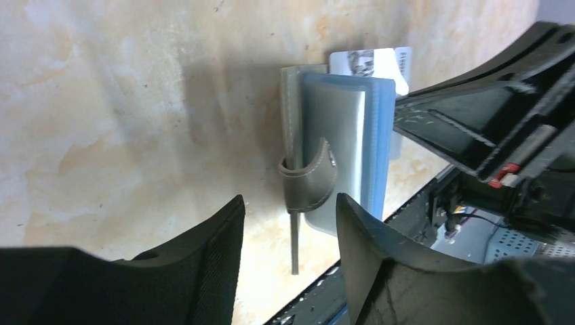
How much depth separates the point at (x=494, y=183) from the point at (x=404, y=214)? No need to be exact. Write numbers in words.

one hundred fifty-six millimetres

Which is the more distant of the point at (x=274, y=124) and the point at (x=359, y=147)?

the point at (x=274, y=124)

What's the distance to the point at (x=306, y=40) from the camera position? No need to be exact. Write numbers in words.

one hundred eighty-six millimetres

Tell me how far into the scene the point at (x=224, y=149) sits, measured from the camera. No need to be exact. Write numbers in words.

one hundred sixty-eight millimetres

